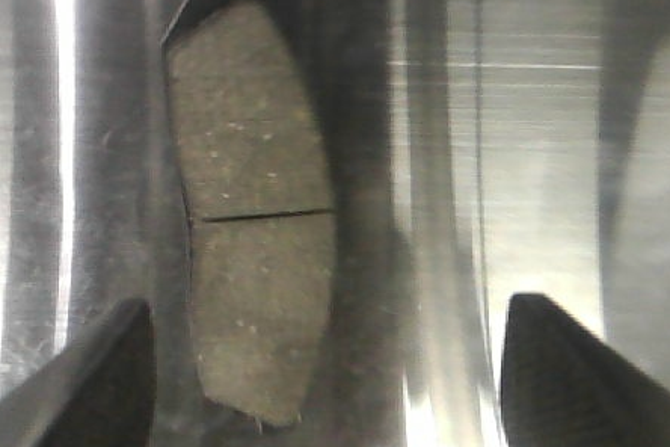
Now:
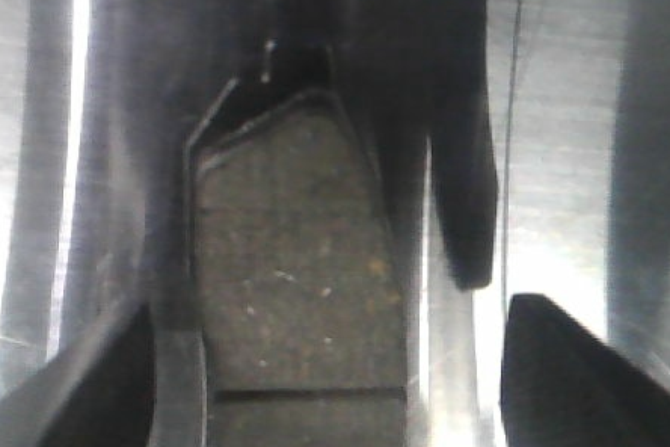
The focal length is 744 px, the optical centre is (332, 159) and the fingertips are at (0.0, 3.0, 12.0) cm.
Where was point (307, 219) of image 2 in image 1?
[248, 82]
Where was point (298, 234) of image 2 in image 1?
[243, 94]
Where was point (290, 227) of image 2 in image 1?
[237, 88]
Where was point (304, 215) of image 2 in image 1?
[245, 78]
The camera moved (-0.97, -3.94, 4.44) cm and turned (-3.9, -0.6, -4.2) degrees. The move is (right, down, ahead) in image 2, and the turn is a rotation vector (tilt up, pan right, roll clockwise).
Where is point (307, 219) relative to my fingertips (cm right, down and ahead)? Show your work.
Same point in image 1: (248, 82)
Lens distortion: small
Without the rotation = (248, 82) rotated by (3.9, 0.6, 4.2) degrees = (263, 25)
Shift in y = 25 − 219 = -194 px
Pixels from centre = 25 − 159 = -134 px
Depth = (focal length × move down − pixels from centre × move ahead) ÷ shift = (744 × (-3.94) − (-134) × 4.44) ÷ (-194) = (-2931.36 − (-594.96)) ÷ (-194) = -2336.4 ÷ (-194) = 12.0 cm
Right of the camera = (x − centre x) × depth ÷ focal length = (307 − 332) × 12.0 ÷ 744 = -0.4 cm
Down from the camera = (y − centre y) × depth ÷ focal length = (219 − 159) × 12.0 ÷ 744 = 1.0 cm
Offset = (right, down, depth) − fingertips = (-0.4, 1.0, 12.0) − (0.0, 3.0, 12.0) = (-0.4, -2.0, 0.0) cm
Is that point where the fingertips would close? no
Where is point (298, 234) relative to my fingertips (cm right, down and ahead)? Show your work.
Same point in image 1: (243, 94)
Lens distortion: small
Without the rotation = (243, 94) rotated by (3.9, 0.6, 4.2) degrees = (257, 37)
Shift in y = 37 − 234 = -197 px
Pixels from centre = 37 − 159 = -122 px
Depth = (focal length × move down − pixels from centre × move ahead) ÷ shift = (744 × (-3.94) − (-122) × 4.44) ÷ (-197) = (-2931.36 − (-541.68)) ÷ (-197) = -2389.68 ÷ (-197) = 12.1 cm
Right of the camera = (x − centre x) × depth ÷ focal length = (298 − 332) × 12.1 ÷ 744 = -0.6 cm
Down from the camera = (y − centre y) × depth ÷ focal length = (234 − 159) × 12.1 ÷ 744 = 1.2 cm
Offset = (right, down, depth) − fingertips = (-0.6, 1.2, 12.1) − (0.0, 3.0, 12.0) = (-0.6, -1.8, 0.1) cm
Is that point where the fingertips would close? maybe
